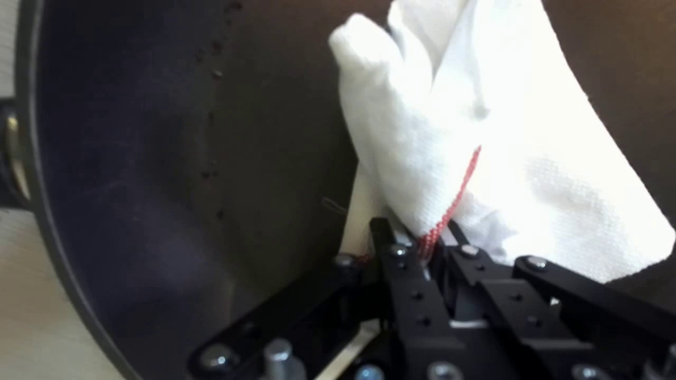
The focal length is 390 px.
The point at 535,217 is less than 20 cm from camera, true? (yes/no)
yes

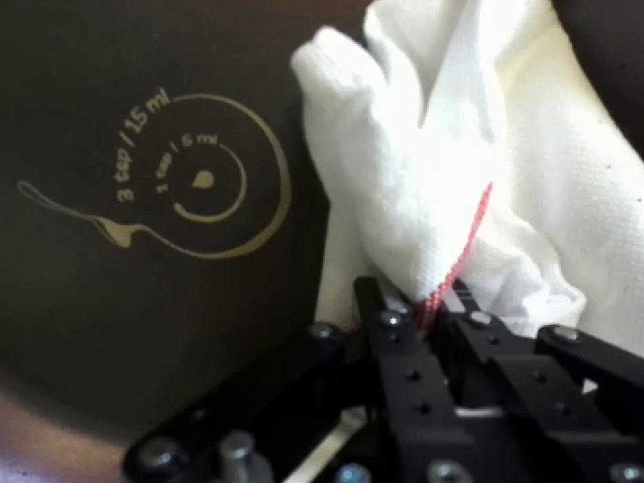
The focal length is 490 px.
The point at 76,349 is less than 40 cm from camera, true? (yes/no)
yes

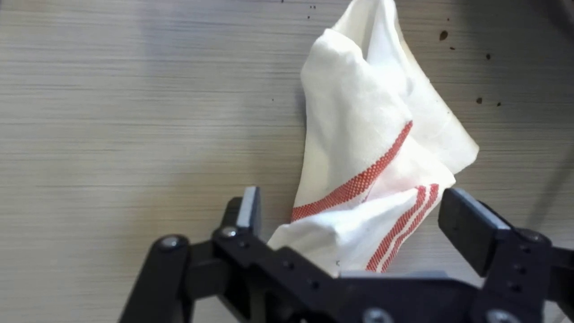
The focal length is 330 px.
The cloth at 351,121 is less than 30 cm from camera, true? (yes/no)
yes

